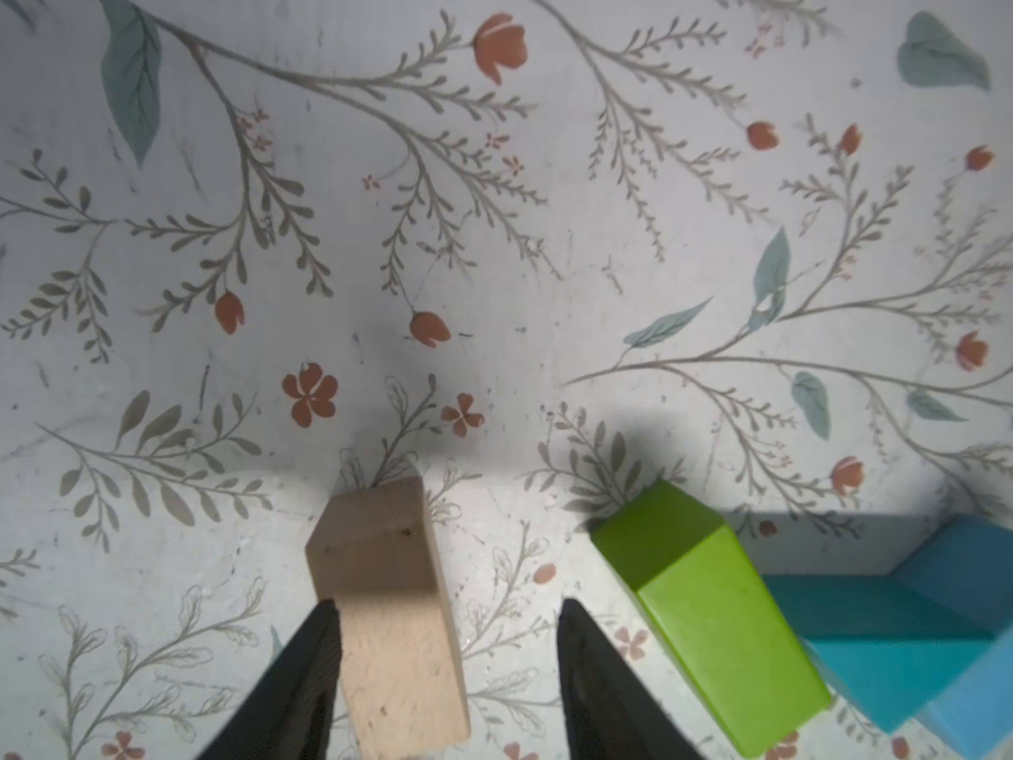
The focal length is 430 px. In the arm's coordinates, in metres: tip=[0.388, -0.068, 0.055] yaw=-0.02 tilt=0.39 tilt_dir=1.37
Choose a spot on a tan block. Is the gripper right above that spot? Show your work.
Tan block: pixel (388, 612)
Where the gripper would land: (443, 596)
Gap right in the image ≈ -0.013 m
Gap up in the image ≈ -0.002 m
Image right, in the arm's axes = (cos(yaw), sin(yaw)) = (cos(-0.02), sin(-0.02)) = (1.000, -0.020)
Image up, in the arm's axes = (-sin(yaw), cos(yaw)) = (0.020, 1.000)
Move = gap right × image right + gap up × image up = -0.013 × (1.000, -0.020) + (-0.002) × (0.020, 1.000) = (-0.013, -0.002) m
Goal = tip + move = (0.388, -0.068) + (-0.013, -0.002) = (0.375, -0.070) m
Distance to move = √((-0.013)² + (-0.002)²) = 0.013 m
Lined up (within 0.02 m)? 0.013 < 0.02, so yes
